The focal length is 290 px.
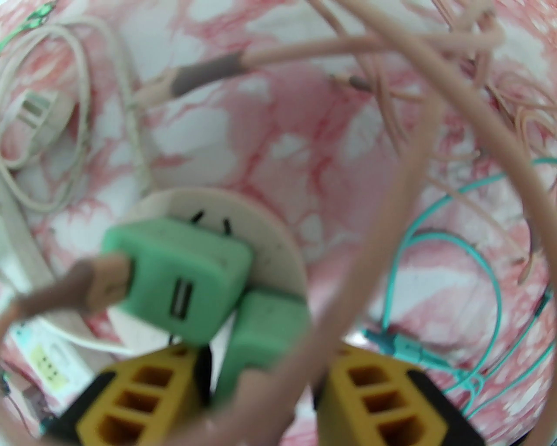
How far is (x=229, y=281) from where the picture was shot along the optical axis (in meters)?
0.072

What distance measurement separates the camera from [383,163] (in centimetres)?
13.4

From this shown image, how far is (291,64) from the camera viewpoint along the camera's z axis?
13.6 centimetres

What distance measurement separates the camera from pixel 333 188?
0.452 feet

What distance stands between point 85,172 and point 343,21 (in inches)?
6.99

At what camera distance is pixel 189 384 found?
0.204 ft

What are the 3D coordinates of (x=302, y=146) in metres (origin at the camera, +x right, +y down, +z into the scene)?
(0.020, -0.031, 0.138)

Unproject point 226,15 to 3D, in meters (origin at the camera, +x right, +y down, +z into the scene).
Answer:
(-0.020, -0.113, 0.138)

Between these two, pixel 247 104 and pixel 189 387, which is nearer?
pixel 189 387

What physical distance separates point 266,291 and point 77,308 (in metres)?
0.074

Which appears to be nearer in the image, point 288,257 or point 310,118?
point 288,257

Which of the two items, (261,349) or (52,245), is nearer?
(261,349)

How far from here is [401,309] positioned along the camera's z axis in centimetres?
13.7

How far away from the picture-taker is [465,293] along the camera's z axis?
13.2 centimetres

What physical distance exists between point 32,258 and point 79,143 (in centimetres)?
8.9

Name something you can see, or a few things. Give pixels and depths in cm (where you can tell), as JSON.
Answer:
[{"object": "round pink-rimmed white socket", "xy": [269, 235], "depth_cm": 11.3}, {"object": "pink USB lead", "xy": [99, 278], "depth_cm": 5.6}, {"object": "green square plug", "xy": [260, 331], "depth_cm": 7.4}, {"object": "blurred pink cable", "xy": [400, 209]}]

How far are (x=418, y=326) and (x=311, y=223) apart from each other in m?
0.088

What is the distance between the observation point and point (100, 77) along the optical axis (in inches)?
5.87
